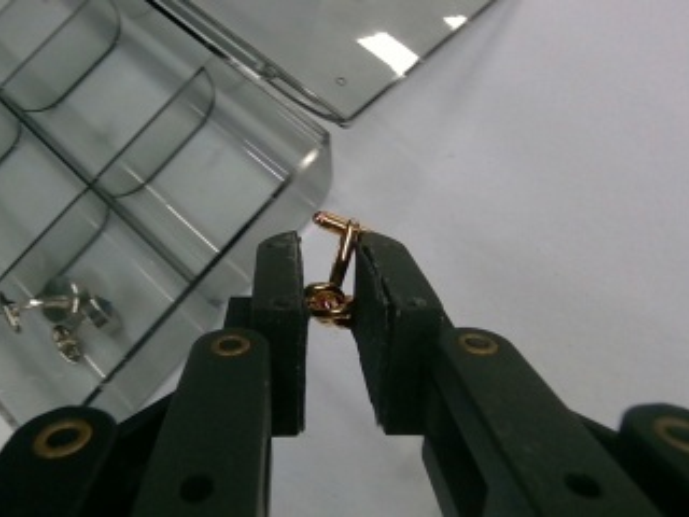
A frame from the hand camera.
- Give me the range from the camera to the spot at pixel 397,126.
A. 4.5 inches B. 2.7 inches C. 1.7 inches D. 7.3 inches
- D
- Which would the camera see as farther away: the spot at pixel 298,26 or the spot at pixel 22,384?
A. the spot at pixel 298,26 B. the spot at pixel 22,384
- A
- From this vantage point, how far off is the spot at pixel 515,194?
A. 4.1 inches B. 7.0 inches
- B
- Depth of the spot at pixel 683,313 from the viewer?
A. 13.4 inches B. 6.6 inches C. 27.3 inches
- B
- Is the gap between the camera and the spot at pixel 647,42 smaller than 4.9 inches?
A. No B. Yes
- A
